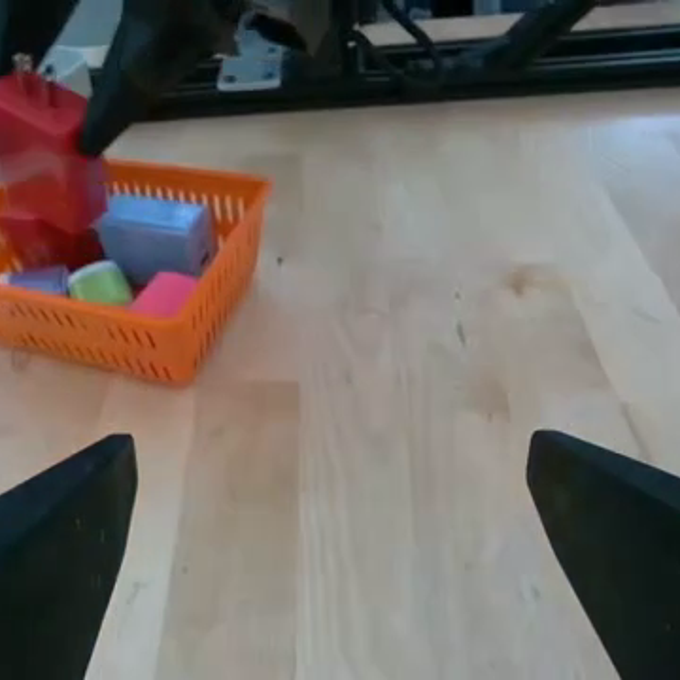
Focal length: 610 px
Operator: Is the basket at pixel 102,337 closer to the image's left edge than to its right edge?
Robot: yes
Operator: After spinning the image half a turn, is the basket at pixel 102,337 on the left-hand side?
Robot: no
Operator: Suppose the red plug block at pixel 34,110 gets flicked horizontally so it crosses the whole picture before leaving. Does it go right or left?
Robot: right
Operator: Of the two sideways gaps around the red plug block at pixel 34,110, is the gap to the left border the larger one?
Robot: no
